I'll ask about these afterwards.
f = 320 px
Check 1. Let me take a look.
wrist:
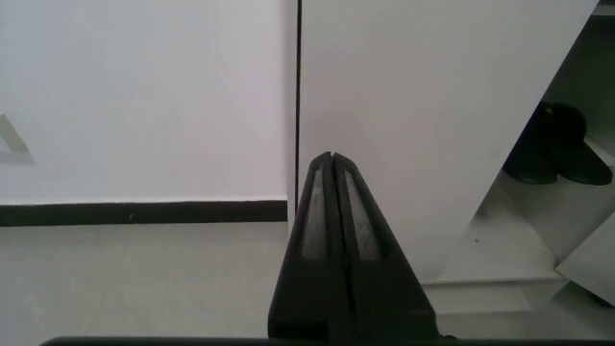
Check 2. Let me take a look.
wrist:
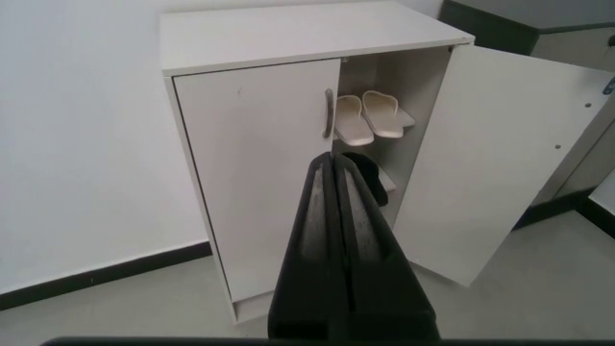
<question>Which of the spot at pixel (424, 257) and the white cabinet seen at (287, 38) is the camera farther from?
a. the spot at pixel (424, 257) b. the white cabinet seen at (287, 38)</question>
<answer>a</answer>
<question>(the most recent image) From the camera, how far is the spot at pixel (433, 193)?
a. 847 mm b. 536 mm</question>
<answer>a</answer>
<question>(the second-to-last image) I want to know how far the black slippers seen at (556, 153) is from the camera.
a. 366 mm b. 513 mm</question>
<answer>b</answer>
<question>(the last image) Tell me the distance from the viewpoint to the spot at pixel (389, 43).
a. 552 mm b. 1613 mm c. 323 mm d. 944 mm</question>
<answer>a</answer>
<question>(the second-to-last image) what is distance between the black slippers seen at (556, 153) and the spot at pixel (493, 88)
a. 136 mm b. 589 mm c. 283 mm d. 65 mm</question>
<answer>c</answer>
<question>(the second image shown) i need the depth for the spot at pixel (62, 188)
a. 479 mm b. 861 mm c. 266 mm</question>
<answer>b</answer>
